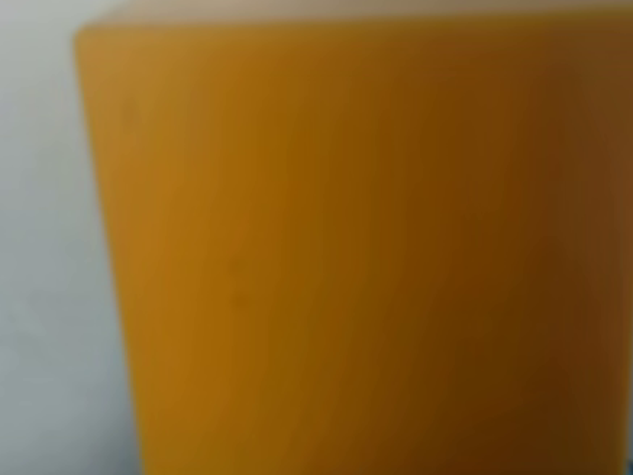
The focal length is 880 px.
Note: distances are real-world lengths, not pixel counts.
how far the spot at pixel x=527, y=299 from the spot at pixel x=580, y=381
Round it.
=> about 1cm
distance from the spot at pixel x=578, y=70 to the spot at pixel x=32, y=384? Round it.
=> about 9cm
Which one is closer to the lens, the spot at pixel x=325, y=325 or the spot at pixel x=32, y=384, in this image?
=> the spot at pixel x=325, y=325
